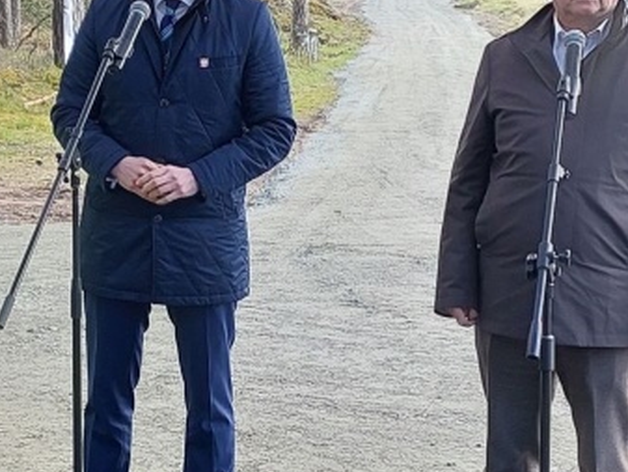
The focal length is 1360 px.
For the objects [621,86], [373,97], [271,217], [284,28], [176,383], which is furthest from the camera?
[284,28]

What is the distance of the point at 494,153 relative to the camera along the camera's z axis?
3.21 meters

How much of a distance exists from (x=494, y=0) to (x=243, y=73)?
2279cm

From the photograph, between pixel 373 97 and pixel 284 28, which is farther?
pixel 284 28

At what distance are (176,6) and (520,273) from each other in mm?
1057

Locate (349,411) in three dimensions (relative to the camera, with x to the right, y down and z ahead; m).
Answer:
(0.14, 0.72, 5.62)

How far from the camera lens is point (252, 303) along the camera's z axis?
8.04 meters

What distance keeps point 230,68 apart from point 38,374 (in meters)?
3.17

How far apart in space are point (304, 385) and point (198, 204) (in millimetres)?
2808

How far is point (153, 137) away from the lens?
331 cm

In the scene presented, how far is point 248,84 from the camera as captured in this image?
3.36 metres

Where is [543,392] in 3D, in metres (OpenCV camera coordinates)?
(0.45, 0.31, 2.76)

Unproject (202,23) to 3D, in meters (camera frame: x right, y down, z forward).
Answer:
(-0.27, -0.52, 3.32)

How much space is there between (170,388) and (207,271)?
8.63ft

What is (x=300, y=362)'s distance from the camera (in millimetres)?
6469

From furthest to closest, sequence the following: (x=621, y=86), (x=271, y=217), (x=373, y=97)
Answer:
(x=373, y=97), (x=271, y=217), (x=621, y=86)

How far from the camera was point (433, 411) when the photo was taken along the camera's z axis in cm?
565

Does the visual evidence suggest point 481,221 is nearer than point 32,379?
Yes

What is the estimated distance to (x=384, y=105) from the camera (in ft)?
62.8

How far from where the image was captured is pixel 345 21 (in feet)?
88.0

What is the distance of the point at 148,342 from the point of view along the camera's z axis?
6.88 meters

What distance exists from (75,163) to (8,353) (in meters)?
3.64
